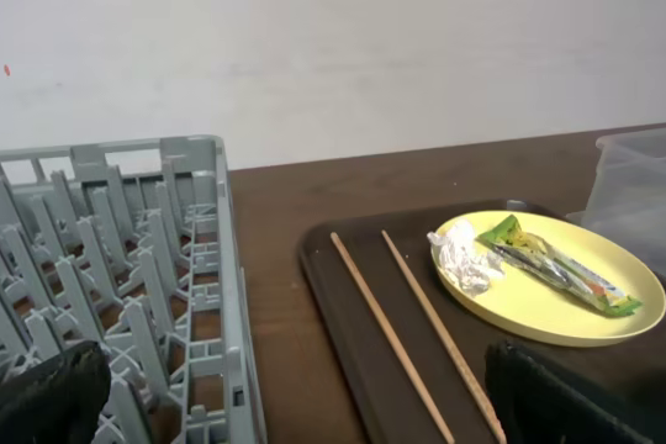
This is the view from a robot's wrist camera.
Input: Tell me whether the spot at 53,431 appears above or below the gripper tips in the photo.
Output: below
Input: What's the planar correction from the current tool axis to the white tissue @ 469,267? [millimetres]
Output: 168 millimetres right / 133 millimetres down
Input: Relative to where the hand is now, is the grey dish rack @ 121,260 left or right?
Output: left
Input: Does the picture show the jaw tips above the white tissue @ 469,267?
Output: no
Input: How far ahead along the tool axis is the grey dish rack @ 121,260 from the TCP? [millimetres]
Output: approx. 266 millimetres
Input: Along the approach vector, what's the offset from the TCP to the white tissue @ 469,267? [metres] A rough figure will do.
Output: approx. 0.25 metres
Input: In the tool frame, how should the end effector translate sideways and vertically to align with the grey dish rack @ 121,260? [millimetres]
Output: 169 millimetres left / 134 millimetres down
